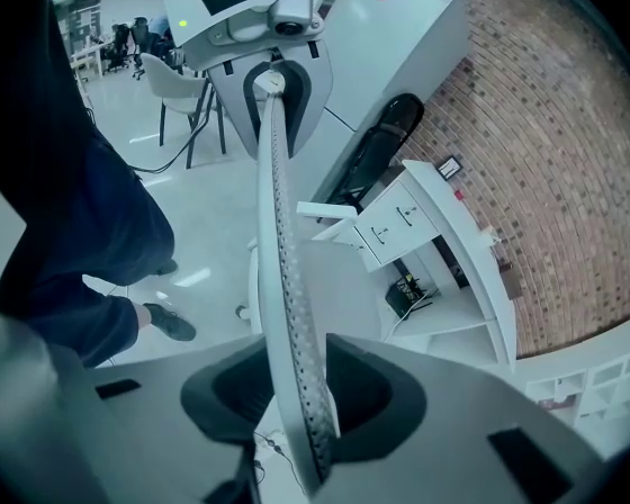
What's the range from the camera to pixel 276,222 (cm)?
8.8 centimetres
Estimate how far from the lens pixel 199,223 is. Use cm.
85.0 centimetres
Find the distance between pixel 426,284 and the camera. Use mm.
1237 millimetres
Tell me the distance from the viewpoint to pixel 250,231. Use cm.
97.1 centimetres
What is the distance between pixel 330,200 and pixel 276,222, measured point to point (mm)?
1045 millimetres
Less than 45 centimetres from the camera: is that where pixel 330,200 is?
no
